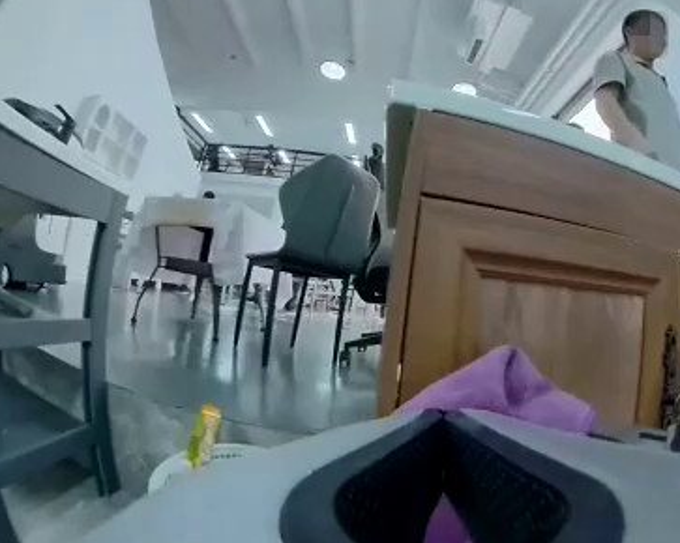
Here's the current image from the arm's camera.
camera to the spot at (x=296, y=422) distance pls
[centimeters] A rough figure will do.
63 cm.
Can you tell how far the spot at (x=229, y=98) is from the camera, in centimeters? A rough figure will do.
600 cm.
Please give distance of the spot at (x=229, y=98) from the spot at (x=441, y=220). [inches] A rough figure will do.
292 in.
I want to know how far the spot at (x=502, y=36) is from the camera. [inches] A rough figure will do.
133 in.
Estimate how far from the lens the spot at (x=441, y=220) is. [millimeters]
189 mm.
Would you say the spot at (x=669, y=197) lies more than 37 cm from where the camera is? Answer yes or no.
No.
